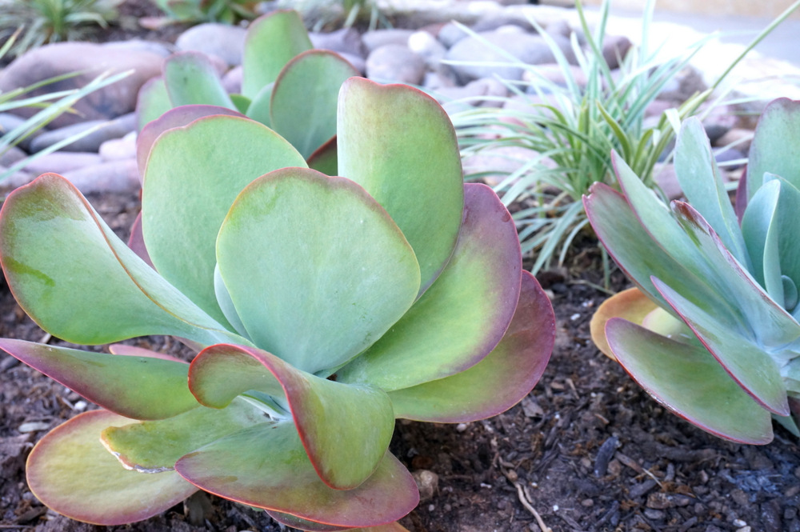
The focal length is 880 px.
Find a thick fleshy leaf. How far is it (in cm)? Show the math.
Location: (404, 164)
Edges: (361, 78), (449, 257)
Size in the image = √((449 − 361)² + (257 − 78)²) = 199 px
True size ≈ 12.2 cm
Depth = focal length × true size / size in the image = 880 × 12.2 / 199 = 53.9 cm
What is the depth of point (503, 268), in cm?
53.3
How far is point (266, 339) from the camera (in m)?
0.545
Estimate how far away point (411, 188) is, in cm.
53.9
